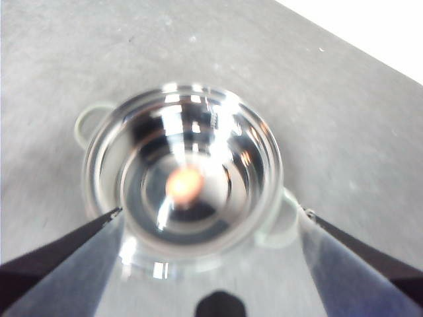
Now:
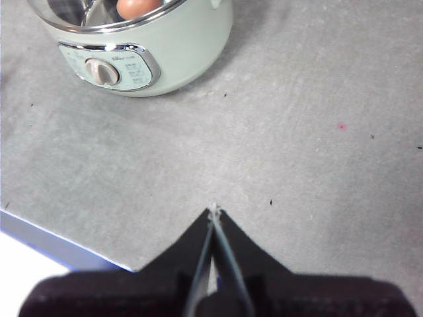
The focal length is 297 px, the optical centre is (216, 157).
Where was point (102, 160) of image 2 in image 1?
out of view
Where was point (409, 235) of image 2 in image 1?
out of view
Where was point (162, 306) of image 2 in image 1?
on the gripper
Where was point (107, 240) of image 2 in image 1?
out of view
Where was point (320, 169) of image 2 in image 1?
out of view
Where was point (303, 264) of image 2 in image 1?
out of view
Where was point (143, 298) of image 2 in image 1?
on the gripper
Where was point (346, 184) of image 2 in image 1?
out of view
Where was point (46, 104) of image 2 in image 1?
[65, 227]
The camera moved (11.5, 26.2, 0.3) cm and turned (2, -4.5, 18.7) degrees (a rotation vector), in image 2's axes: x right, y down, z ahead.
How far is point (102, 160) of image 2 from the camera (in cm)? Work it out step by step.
Same point in image 1: out of view, so can't triangulate
Depth ≈ 40.4 cm
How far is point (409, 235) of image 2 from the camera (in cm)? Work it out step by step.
Same point in image 1: out of view, so can't triangulate
Depth ≈ 31.4 cm
